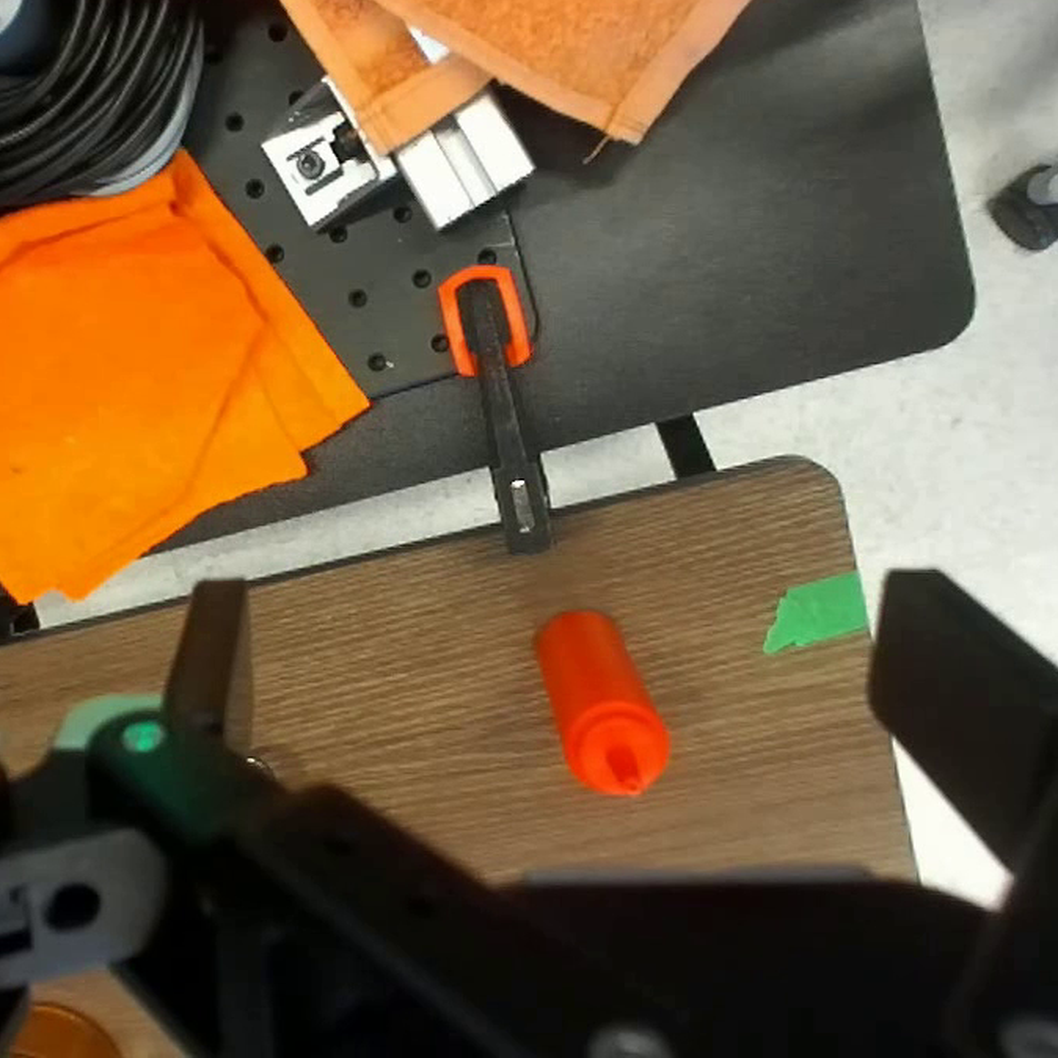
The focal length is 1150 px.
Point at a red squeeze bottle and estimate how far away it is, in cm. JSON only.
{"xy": [608, 722], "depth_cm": 38.1}
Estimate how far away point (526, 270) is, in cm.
43.6
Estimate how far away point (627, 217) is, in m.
0.429
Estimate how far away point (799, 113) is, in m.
0.417
